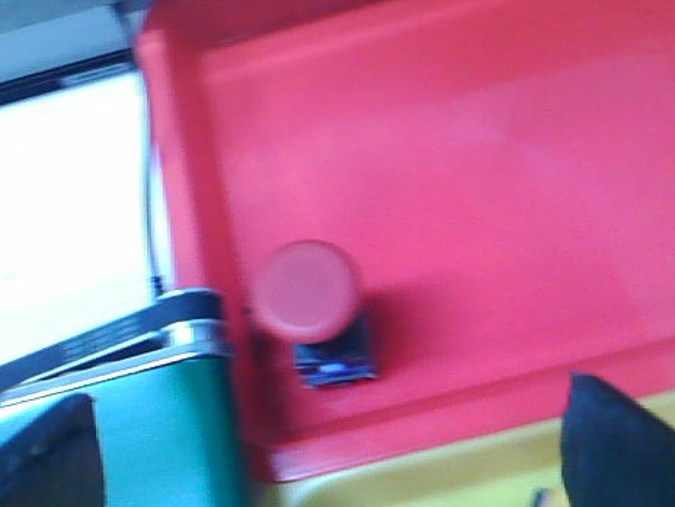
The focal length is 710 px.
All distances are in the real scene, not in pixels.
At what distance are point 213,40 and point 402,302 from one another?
17.9cm

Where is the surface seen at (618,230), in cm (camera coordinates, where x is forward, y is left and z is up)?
(32.0, -12.4, 1.0)

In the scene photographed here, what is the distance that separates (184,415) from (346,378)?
74 mm

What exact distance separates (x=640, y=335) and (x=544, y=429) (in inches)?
2.66

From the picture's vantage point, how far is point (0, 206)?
1.237 feet

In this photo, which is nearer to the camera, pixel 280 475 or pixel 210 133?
pixel 280 475

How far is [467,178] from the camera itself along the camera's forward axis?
341mm

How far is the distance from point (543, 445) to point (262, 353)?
0.123 m

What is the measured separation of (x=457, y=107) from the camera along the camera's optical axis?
35.7 centimetres

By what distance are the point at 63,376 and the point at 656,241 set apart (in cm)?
24.9

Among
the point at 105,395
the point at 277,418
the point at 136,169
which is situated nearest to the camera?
the point at 105,395

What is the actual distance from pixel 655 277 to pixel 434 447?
4.88 inches

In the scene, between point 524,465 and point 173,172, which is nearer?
point 524,465

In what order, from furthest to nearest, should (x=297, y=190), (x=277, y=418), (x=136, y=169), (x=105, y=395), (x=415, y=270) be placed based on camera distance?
1. (x=136, y=169)
2. (x=297, y=190)
3. (x=415, y=270)
4. (x=277, y=418)
5. (x=105, y=395)

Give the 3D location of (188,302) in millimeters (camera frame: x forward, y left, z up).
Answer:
(260, 54, -18)

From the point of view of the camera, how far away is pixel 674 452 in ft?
0.288

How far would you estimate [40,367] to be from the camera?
0.878 feet

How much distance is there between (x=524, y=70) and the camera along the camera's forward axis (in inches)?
14.14

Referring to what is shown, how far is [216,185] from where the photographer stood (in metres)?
0.351

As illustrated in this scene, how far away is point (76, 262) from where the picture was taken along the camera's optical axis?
1.172 ft

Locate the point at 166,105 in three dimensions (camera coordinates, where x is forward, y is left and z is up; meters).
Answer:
(0.349, 0.084, 0.072)

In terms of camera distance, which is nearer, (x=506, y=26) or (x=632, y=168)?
(x=632, y=168)

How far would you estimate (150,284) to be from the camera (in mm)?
341
